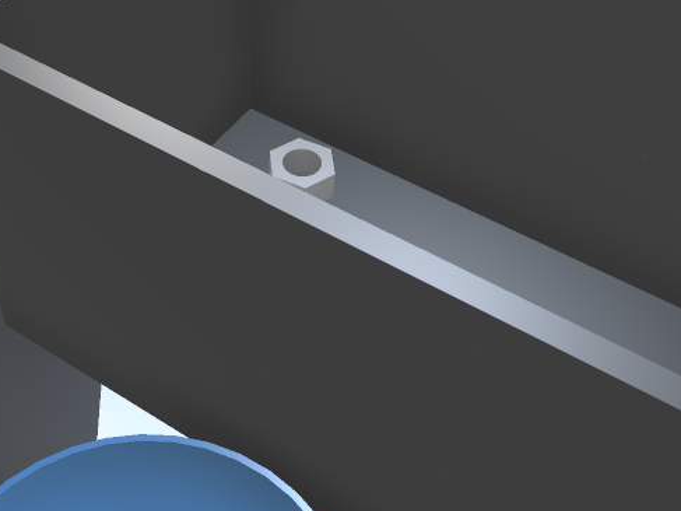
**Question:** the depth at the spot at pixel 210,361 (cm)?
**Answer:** 38.7 centimetres

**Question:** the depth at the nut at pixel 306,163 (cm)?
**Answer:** 54.4 centimetres

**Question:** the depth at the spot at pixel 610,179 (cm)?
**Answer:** 48.0 centimetres

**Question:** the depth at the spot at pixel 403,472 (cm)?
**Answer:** 36.2 centimetres

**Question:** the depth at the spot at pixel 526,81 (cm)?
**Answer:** 46.9 centimetres

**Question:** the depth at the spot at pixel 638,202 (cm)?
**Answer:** 48.0 centimetres

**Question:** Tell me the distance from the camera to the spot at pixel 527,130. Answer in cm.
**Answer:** 48.6 centimetres

